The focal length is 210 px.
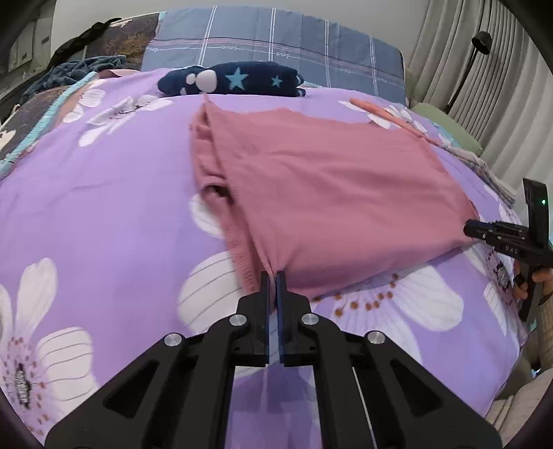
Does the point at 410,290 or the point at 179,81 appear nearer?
the point at 410,290

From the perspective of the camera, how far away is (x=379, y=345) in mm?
59

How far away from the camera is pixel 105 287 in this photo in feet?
0.34

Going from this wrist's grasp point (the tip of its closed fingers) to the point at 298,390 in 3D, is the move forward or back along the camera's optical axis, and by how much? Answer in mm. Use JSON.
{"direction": "back", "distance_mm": 40}

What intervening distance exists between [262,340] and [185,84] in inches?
22.72

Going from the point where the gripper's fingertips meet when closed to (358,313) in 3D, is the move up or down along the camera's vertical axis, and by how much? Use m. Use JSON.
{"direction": "down", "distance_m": 0.026}

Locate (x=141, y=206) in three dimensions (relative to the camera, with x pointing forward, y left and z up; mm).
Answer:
(153, 112, 15)

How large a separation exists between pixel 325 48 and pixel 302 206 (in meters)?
1.16

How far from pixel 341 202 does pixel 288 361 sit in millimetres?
151

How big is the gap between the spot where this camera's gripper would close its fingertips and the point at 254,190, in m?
0.08

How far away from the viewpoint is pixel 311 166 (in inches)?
8.31

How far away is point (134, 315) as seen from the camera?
99 mm

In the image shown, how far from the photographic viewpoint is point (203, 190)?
0.542 feet

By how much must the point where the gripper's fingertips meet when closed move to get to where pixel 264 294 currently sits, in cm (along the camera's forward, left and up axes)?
(-3.6, 0.5, 0.2)

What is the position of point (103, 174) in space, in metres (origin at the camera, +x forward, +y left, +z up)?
(0.174, 0.190, 0.056)

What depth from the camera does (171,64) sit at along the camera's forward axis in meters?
0.63

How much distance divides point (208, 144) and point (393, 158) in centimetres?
24.9

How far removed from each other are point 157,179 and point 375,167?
24.1 cm

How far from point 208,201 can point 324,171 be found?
4.67 inches

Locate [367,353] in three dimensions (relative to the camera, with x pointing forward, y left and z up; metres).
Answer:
(0.058, -0.032, -0.044)

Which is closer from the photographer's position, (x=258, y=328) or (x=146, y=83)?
(x=258, y=328)

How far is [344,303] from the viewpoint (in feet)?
0.43

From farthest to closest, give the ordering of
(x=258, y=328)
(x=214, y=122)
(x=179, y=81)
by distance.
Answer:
(x=179, y=81)
(x=214, y=122)
(x=258, y=328)

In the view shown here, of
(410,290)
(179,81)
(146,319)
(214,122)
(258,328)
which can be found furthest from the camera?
(179,81)

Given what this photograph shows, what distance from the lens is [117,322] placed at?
93 mm

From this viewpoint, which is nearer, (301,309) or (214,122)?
(301,309)

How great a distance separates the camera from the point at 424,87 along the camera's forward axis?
3.469 feet
